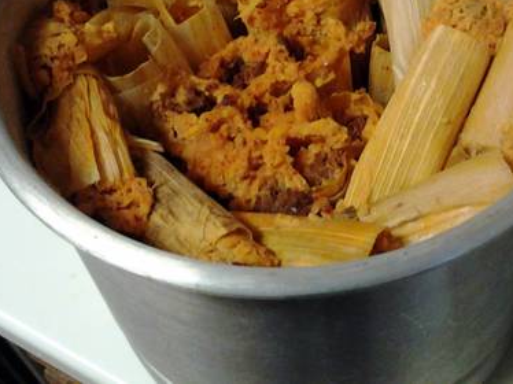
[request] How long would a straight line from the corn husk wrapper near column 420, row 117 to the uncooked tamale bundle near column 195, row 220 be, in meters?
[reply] 0.143 meters or so.
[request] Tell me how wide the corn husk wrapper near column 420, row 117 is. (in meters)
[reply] Looks like 0.044 meters.
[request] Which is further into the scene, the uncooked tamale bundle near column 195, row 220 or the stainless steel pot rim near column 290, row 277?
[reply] The uncooked tamale bundle is more distant.
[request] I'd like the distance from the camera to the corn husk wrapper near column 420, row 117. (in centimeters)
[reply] I'd estimate 78.4 centimeters.
